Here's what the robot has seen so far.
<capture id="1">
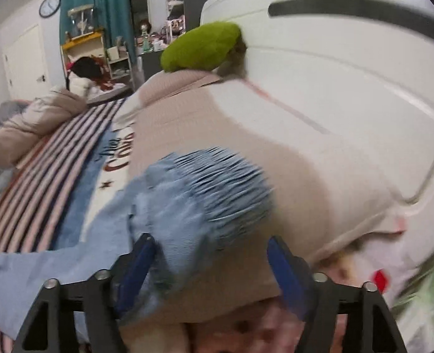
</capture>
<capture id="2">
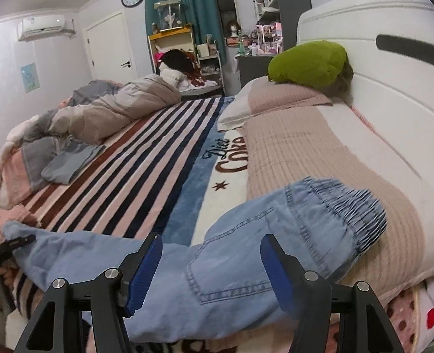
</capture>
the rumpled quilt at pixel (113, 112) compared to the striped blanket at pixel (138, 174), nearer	striped blanket
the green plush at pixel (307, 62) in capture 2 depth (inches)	21.4
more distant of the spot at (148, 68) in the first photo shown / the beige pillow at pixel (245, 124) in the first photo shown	spot at (148, 68) in the first photo shown
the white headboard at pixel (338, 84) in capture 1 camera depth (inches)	11.4
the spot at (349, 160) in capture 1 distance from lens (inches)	8.9
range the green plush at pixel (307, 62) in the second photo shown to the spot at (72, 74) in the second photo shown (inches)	140.5
